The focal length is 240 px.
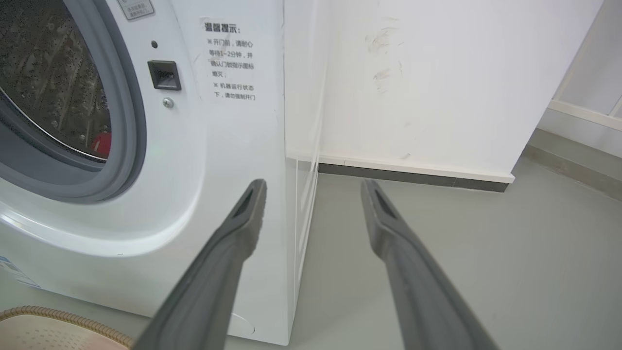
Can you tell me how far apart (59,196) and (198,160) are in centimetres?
24.1

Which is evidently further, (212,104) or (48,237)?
(48,237)

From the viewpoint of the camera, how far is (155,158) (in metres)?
0.24

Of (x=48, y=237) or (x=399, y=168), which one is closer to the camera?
(x=48, y=237)

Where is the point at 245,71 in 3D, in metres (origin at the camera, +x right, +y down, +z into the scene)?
(-0.042, -0.066, 0.157)

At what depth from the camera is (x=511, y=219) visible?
0.74 m

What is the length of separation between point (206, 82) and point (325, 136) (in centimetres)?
68.5

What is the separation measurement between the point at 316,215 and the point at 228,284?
678mm

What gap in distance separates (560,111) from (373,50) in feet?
3.49

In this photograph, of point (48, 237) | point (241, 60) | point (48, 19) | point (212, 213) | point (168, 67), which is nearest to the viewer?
point (241, 60)

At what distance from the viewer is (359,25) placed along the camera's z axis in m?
0.65

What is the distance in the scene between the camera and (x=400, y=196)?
0.82 m

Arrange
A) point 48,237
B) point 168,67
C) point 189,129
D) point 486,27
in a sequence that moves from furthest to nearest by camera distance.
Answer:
point 486,27, point 48,237, point 189,129, point 168,67

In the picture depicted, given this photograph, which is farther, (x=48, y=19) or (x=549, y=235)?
(x=549, y=235)

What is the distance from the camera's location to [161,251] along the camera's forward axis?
0.29 metres

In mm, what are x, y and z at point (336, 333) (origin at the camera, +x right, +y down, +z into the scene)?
(53, 318, 465)

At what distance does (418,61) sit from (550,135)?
0.97m

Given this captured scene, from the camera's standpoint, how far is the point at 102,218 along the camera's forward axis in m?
0.31

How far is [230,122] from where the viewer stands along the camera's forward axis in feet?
0.59

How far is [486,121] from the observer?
0.72 m

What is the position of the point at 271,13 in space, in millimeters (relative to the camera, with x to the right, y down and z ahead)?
(-22, -92, 137)

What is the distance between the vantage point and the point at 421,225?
27.78 inches

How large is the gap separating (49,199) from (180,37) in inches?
12.90
